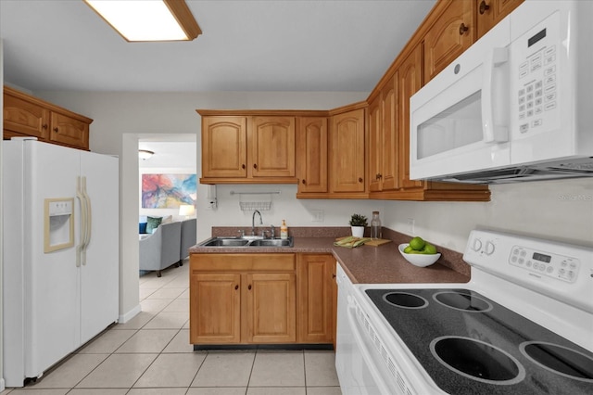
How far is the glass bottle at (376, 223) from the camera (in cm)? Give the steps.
Edges: (376, 210), (375, 238)
Real size: about 26.8 cm
Apparent size = sqrt((376 - 375)^2 + (238 - 210)^2) = 28 px
Focal length: about 290 px
Distance = focal length * real size / apparent size = 290 * 26.8 / 28 = 277.6 cm
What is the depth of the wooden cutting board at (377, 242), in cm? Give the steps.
Edges: (365, 242), (388, 242)
Real size: about 20.7 cm
Apparent size = 388 - 365 = 23 px
Distance = focal length * real size / apparent size = 290 * 20.7 / 23 = 261.0 cm
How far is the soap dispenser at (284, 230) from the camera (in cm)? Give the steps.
Edges: (284, 219), (284, 239)
Real size: about 19.8 cm
Apparent size = 239 - 219 = 20 px
Distance = focal length * real size / apparent size = 290 * 19.8 / 20 = 287.1 cm
